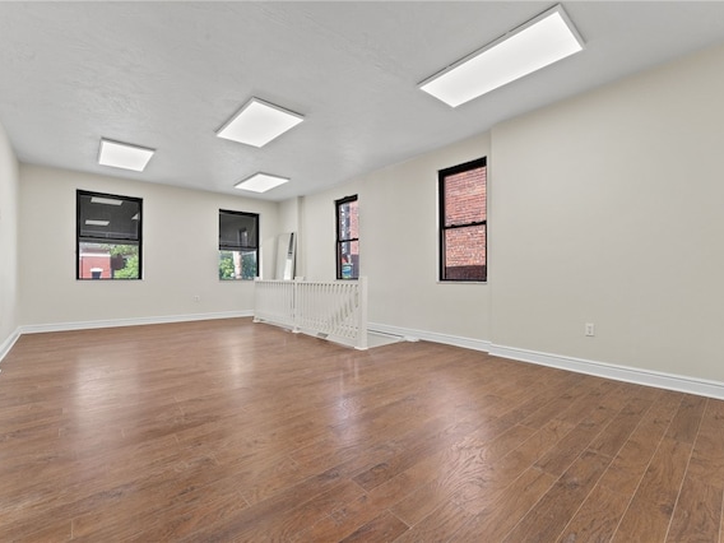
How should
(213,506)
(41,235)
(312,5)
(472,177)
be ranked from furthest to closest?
(41,235)
(472,177)
(312,5)
(213,506)

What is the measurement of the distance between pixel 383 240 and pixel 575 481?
4.53m

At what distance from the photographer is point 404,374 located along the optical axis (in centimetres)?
324

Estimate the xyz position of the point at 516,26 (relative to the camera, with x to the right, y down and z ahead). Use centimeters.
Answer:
(109, -172, 235)

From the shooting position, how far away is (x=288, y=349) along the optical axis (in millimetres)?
4356

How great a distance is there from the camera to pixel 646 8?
2.18 metres

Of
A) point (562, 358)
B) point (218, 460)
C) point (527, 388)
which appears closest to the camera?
point (218, 460)

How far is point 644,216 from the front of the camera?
2854 mm

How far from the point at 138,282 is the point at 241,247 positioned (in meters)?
2.15

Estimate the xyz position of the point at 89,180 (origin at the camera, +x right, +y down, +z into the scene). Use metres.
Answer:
(-4.69, -1.58, 6.11)

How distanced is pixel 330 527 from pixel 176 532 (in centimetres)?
55

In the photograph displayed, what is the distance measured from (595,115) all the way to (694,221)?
4.18 ft

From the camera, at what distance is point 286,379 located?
313 cm

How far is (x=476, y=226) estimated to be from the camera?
4.45 metres

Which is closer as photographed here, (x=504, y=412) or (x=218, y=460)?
(x=218, y=460)

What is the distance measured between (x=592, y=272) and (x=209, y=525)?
3.46 metres

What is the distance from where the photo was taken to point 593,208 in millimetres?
3166

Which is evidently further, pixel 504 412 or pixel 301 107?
pixel 301 107

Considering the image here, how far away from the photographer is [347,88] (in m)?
3.25

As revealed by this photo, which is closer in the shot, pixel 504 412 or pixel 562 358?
pixel 504 412

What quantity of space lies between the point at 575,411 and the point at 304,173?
17.1 feet

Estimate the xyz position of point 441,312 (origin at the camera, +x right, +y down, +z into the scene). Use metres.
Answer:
(1.12, 0.58, 4.75)

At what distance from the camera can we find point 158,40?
2.59 m
